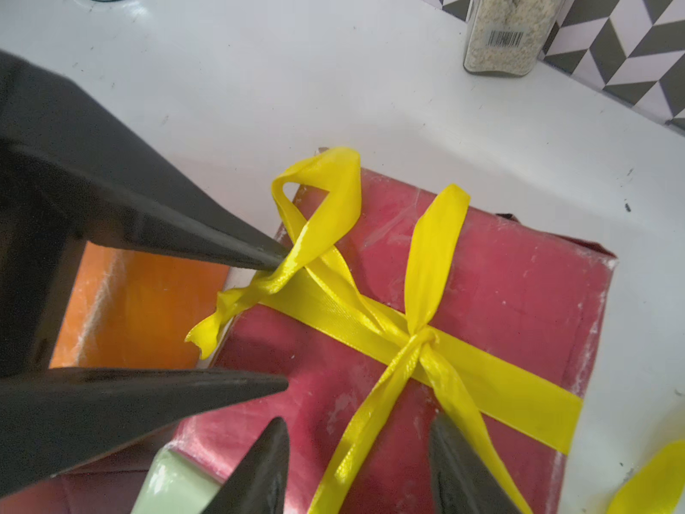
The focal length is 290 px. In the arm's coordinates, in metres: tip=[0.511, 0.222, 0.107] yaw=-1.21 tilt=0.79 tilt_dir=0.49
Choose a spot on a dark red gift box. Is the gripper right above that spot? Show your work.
Dark red gift box: pixel (526, 290)
Spot straight below the gripper: (340, 421)
Gap right in the image ≈ 0.075 m
Gap up in the image ≈ 0.046 m
Image right, in the arm's axes = (cos(yaw), sin(yaw)) = (cos(-1.21), sin(-1.21)) = (0.353, -0.936)
Image up, in the arm's axes = (-sin(yaw), cos(yaw)) = (0.936, 0.353)
Move = gap right × image right + gap up × image up = 0.075 × (0.353, -0.936) + 0.046 × (0.936, 0.353) = (0.070, -0.054) m
Goal = tip + move = (0.511, 0.222) + (0.070, -0.054) = (0.581, 0.168) m
Distance to move = √(0.070² + (-0.054)²) = 0.088 m
Lined up (within 0.02 m)? 0.088 ≥ 0.02, so no
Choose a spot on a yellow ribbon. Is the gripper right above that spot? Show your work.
Yellow ribbon: pixel (309, 290)
Spot straight below the gripper: (340, 421)
Gap right in the image ≈ -0.013 m
Gap up in the image ≈ 0.045 m
Image right, in the arm's axes = (cos(yaw), sin(yaw)) = (cos(-1.21), sin(-1.21)) = (0.353, -0.936)
Image up, in the arm's axes = (-sin(yaw), cos(yaw)) = (0.936, 0.353)
Move = gap right × image right + gap up × image up = -0.013 × (0.353, -0.936) + 0.045 × (0.936, 0.353) = (0.038, 0.028) m
Goal = tip + move = (0.511, 0.222) + (0.038, 0.028) = (0.549, 0.250) m
Distance to move = √(0.038² + 0.028²) = 0.047 m
Lined up (within 0.02 m)? 0.047 ≥ 0.02, so no
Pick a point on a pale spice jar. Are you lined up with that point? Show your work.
Pale spice jar: pixel (509, 25)
Spot straight below the gripper: (340, 421)
Gap right in the image ≈ 0.116 m
Gap up in the image ≈ 0.236 m
Image right, in the arm's axes = (cos(yaw), sin(yaw)) = (cos(-1.21), sin(-1.21)) = (0.353, -0.936)
Image up, in the arm's axes = (-sin(yaw), cos(yaw)) = (0.936, 0.353)
Move = gap right × image right + gap up × image up = 0.116 × (0.353, -0.936) + 0.236 × (0.936, 0.353) = (0.262, -0.025) m
Goal = tip + move = (0.511, 0.222) + (0.262, -0.025) = (0.773, 0.197) m
Distance to move = √(0.262² + (-0.025)²) = 0.263 m
Lined up (within 0.02 m)? 0.263 ≥ 0.02, so no
